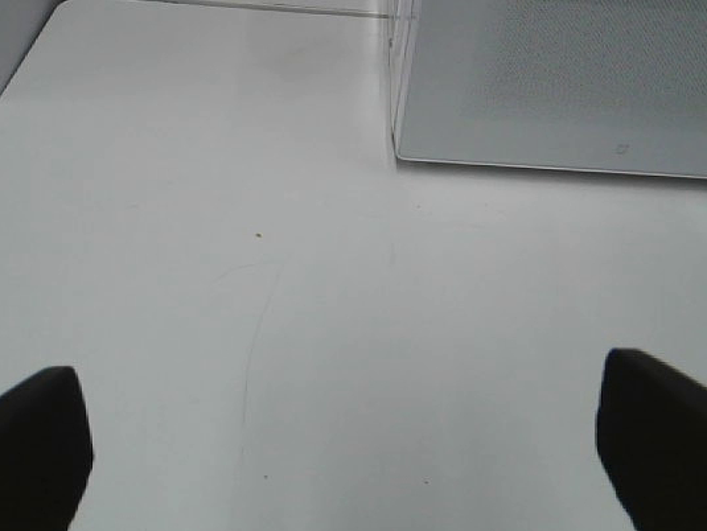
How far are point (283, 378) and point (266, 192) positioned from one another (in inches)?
6.85

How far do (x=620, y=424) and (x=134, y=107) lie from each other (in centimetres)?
56.1

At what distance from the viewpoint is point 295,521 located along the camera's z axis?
360 mm

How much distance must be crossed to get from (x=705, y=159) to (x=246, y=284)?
378 mm

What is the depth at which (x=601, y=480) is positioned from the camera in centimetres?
38.6

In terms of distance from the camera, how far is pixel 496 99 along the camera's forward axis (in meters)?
0.491

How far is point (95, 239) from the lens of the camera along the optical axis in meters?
0.486

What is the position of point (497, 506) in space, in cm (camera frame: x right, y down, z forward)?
(8.1, 13.6, 37.2)

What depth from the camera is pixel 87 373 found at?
41.2 cm

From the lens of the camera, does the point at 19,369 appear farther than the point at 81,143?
No

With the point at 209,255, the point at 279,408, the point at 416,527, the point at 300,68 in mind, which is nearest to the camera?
the point at 416,527

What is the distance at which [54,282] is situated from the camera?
0.458 m

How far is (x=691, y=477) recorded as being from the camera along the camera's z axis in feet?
0.314

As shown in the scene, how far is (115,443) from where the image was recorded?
38.4 centimetres

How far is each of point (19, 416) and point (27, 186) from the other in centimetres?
47.5

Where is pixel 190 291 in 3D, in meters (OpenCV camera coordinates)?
(-0.114, 0.018, 0.458)

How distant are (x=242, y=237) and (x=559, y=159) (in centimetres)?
26.4

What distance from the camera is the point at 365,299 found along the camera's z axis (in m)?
0.462

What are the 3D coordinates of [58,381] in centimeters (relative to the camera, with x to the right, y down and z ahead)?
(-4.9, 1.9, 11.0)

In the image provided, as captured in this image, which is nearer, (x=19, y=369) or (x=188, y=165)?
(x=19, y=369)

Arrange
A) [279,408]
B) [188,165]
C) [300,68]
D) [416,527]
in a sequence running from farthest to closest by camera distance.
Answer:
[300,68] > [188,165] > [279,408] > [416,527]

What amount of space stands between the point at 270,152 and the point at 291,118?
0.169 ft

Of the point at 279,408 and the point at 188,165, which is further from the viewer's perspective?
the point at 188,165
